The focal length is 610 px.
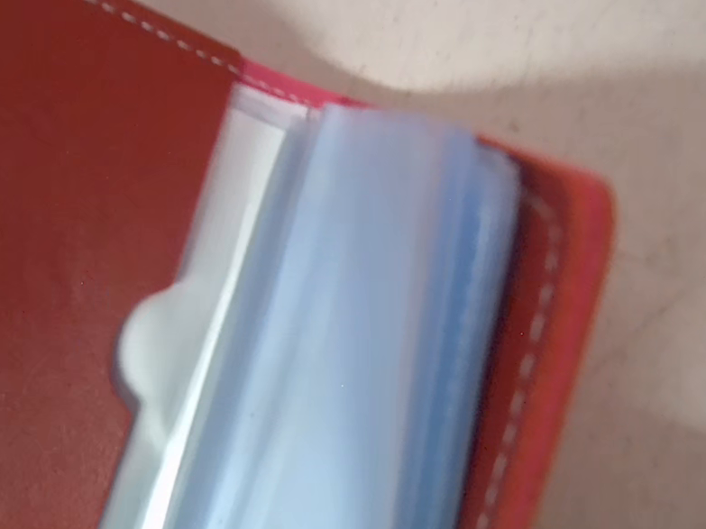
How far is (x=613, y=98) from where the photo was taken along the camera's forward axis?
97 millimetres

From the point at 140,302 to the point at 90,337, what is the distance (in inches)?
0.40

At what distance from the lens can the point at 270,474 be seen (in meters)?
0.101

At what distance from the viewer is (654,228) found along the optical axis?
9.1cm

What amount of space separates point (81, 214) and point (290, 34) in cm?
5.4

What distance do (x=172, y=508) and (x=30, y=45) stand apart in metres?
0.078

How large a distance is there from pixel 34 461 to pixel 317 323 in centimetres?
5.7

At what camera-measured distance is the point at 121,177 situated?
11.0 centimetres

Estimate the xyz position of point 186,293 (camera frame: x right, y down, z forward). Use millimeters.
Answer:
(-31, 6, 114)

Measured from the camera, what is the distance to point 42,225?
4.17 inches

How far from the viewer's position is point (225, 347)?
0.364 feet

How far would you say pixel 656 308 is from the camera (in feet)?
0.293

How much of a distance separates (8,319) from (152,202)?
1.17 inches

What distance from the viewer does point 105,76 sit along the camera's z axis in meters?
0.108

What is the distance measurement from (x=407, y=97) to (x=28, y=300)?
74 mm

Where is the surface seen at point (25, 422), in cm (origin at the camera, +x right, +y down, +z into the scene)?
(-5.7, 2.6, 10.7)

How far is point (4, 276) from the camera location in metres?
0.104

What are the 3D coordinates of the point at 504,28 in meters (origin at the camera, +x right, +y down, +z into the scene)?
(0.027, -0.038, 0.108)
